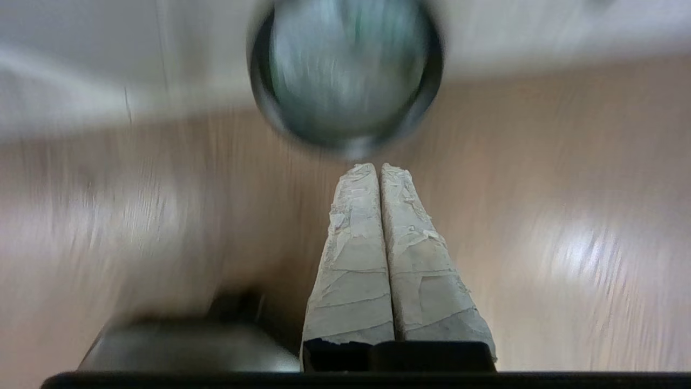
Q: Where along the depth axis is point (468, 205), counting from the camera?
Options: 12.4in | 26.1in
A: 26.1in
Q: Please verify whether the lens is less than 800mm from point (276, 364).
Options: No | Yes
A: Yes
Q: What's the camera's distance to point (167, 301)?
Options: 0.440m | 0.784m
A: 0.784m
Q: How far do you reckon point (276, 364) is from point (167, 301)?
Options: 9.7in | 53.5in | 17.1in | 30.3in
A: 17.1in
